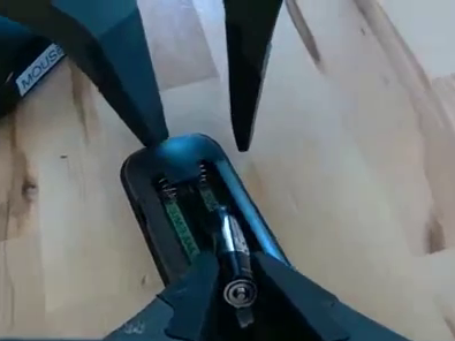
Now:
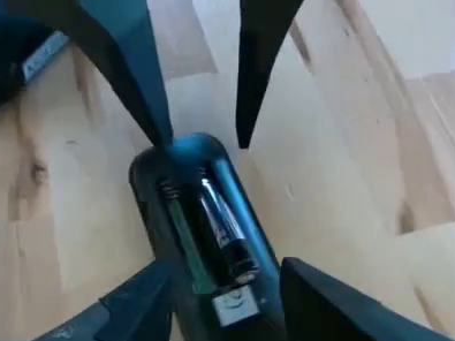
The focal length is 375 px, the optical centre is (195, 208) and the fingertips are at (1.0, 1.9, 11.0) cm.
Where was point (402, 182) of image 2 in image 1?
[428, 190]
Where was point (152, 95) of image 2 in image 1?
[141, 94]
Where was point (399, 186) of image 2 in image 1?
[425, 194]
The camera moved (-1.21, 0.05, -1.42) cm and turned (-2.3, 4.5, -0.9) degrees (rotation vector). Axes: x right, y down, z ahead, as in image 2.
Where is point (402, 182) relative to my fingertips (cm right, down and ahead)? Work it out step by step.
In image 1: (428, 190)
Lens distortion: small
Corrected for the turn = (428, 190) rotated by (2.3, -4.5, 0.9) degrees = (390, 179)
Disparity in x = 390 - 402 = -12 px
Pixels from centre = 390 - 195 = 195 px
Depth = (focal length · move right - pixels from centre · move ahead) / disparity = (375 · (-1.21) - 195 · (-1.42)) / (-12) = (-453.75 - (-276.9)) / (-12) = -176.85 / (-12) = 14.7 cm
Right of the camera = (x - centre x) · depth / focal length = (402 - 195) · 14.7 / 375 = 8.1 cm
Down from the camera = (y - centre y) · depth / focal length = (182 - 208) · 14.7 / 375 = -1.0 cm
From the fingertips = (right, down, depth) - fingertips = (8.1, -1.0, 14.7) - (1.0, 1.9, 11.0) = (7.1, -2.9, 3.7) cm
Is that point where the fingertips would close? no
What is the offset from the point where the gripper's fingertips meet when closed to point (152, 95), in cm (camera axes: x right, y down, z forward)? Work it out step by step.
In image 1: (141, 94)
Lens distortion: small
Corrected for the turn = (141, 94) rotated by (2.3, -4.5, 0.9) degrees = (112, 74)
Disparity in x = 112 - 152 = -40 px
Pixels from centre = 112 - 195 = -83 px
Depth = (focal length · move right - pixels from centre · move ahead) / disparity = (375 · (-1.21) - (-83) · (-1.42)) / (-40) = (-453.75 - 117.86) / (-40) = -571.61 / (-40) = 14.3 cm
Right of the camera = (x - centre x) · depth / focal length = (152 - 195) · 14.3 / 375 = -1.6 cm
Down from the camera = (y - centre y) · depth / focal length = (95 - 208) · 14.3 / 375 = -4.3 cm
From the fingertips = (right, down, depth) - fingertips = (-1.6, -4.3, 14.3) - (1.0, 1.9, 11.0) = (-2.6, -6.2, 3.3) cm
Is that point where the fingertips would close? no
